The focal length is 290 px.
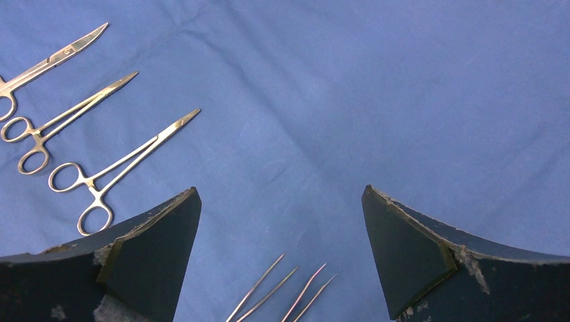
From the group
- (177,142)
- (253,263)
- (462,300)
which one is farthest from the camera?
(177,142)

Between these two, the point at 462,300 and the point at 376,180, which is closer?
the point at 462,300

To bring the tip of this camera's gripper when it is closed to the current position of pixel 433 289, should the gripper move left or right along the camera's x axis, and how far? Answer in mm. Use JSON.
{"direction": "right", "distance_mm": 43}

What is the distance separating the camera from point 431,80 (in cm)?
26.8

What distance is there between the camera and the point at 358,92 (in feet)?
0.871

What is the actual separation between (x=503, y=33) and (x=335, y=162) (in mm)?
211

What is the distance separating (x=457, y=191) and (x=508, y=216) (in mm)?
46

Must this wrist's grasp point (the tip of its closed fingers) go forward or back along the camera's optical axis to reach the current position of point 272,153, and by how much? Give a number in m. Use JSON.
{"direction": "forward", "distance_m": 0.104}

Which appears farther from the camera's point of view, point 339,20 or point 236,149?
point 339,20

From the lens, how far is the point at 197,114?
260mm

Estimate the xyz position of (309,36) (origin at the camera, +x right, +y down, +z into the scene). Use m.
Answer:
(0.025, -0.120, 0.277)

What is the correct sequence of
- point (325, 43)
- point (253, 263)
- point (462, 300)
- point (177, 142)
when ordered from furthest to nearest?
point (325, 43) > point (177, 142) > point (253, 263) > point (462, 300)

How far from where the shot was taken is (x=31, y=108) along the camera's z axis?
10.27 inches

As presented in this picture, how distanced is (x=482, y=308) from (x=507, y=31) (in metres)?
0.320

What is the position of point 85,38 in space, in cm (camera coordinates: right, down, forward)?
(-19.0, -11.8, 27.5)

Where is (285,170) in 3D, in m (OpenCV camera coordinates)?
(0.002, 0.007, 0.250)

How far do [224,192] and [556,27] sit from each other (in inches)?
13.87

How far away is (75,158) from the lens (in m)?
0.251

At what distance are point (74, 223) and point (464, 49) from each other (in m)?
0.384

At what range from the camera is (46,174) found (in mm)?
248

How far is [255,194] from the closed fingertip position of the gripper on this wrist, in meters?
0.099

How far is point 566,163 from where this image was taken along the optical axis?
25.2 cm

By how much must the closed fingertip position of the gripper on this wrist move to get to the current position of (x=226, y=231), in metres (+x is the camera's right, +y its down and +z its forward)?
(-0.046, 0.041, 0.090)

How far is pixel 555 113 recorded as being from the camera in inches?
10.30

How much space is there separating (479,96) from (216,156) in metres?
0.245

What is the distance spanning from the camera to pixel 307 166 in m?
0.251

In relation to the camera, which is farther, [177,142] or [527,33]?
[527,33]
